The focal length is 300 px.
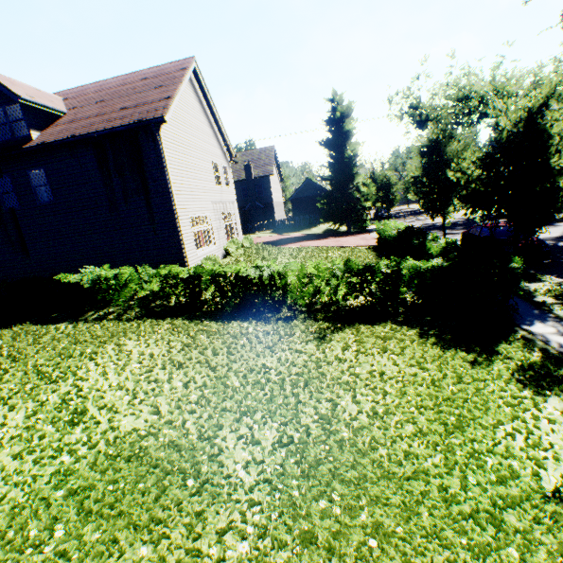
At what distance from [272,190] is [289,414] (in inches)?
1538

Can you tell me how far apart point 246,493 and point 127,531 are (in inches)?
52.6

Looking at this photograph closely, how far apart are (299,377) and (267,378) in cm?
65

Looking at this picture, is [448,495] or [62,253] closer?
[448,495]

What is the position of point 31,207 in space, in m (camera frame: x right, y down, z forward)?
(-12.39, -3.66, 14.71)

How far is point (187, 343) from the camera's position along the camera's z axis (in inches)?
306

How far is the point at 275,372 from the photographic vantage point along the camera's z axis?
6387 mm

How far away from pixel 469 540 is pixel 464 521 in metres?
0.22

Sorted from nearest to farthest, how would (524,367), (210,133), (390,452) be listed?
(390,452), (524,367), (210,133)

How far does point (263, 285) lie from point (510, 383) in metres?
6.64

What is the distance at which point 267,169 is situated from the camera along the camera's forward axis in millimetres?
40151

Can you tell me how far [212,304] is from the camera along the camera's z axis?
10.5 m

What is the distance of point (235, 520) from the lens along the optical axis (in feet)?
11.3

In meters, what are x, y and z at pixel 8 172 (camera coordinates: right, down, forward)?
(-13.32, -5.30, 14.41)

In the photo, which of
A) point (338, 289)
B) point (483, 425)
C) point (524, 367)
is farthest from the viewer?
point (338, 289)

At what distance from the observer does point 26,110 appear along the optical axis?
13.8 metres

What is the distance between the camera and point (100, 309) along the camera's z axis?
10.8m

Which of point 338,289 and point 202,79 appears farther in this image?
point 202,79

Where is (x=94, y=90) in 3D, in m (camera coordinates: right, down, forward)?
(-10.65, -10.85, 16.85)

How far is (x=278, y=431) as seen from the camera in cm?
473

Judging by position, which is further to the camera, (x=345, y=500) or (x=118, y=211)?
(x=118, y=211)

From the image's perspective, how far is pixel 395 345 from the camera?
7338 mm

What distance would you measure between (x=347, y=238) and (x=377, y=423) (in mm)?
24962
